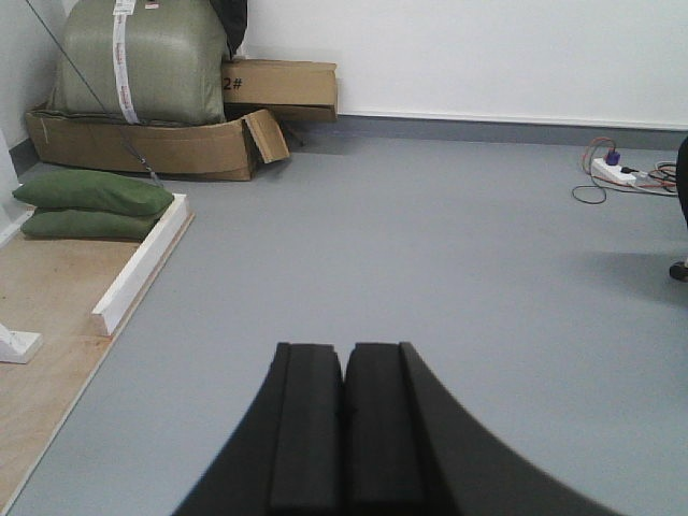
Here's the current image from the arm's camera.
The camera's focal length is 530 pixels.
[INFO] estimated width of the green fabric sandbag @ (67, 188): 5.0 inches
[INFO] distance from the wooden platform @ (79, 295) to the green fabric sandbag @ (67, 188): 15.7 inches
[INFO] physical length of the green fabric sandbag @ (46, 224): 16.9 inches
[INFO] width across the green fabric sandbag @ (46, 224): 3.5 inches
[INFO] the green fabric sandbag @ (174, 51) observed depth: 78.2 inches
